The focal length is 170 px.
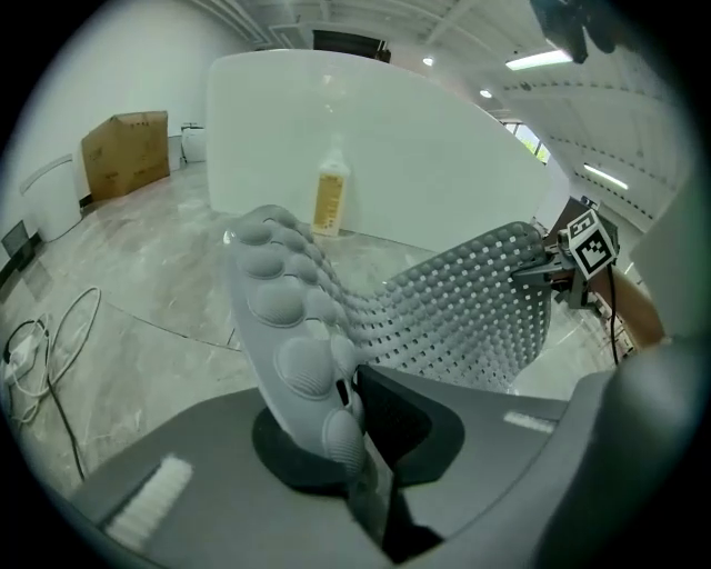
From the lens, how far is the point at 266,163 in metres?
0.45

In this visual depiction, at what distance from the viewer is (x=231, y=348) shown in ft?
0.73

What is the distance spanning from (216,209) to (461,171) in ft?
3.10

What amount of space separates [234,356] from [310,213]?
513 mm

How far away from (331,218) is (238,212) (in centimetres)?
38.9

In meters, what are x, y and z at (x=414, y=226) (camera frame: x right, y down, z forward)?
(0.226, -0.222, 0.615)

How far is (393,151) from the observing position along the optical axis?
440 millimetres

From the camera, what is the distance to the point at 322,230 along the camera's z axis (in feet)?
1.79

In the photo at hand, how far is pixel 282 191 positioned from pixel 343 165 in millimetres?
238

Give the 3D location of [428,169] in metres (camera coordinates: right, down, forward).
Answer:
(0.239, -0.380, 0.473)

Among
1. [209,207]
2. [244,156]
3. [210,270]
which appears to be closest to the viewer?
[210,270]

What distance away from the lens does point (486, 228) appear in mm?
605

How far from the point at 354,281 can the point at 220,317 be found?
302 millimetres

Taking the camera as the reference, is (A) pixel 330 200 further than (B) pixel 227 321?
Yes

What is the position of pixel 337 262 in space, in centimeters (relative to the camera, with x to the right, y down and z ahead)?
(-5.4, -5.6, 45.9)

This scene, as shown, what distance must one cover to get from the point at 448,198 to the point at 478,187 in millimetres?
132

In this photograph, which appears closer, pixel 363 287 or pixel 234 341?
pixel 234 341

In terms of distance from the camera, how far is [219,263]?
34.8 cm

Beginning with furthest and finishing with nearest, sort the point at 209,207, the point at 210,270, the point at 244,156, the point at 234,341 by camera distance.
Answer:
the point at 209,207, the point at 244,156, the point at 210,270, the point at 234,341

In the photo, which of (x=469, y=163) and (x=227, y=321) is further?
(x=469, y=163)

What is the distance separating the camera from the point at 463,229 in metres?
0.62

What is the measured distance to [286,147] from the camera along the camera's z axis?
41.9 cm

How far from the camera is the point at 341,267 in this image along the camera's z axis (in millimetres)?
450
